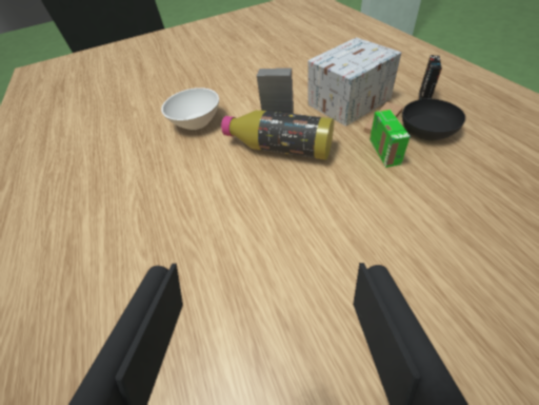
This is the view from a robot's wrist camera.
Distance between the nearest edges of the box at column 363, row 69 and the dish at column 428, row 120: 2.0 inches
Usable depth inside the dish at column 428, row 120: 0.8 inches
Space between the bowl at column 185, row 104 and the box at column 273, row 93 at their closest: 3.1 inches
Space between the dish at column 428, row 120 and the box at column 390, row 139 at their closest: 1.0 inches
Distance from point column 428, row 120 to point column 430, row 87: 2.1 inches
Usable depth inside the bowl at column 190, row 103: 1.4 inches
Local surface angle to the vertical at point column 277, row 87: 0°
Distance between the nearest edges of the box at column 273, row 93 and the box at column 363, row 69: 2.1 inches
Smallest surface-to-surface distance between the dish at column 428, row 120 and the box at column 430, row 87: 0.6 inches
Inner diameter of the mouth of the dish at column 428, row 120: 3.2 inches
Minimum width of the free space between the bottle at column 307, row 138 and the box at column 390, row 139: 2.2 inches
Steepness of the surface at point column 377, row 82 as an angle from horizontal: 90°
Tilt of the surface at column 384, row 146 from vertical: 0°
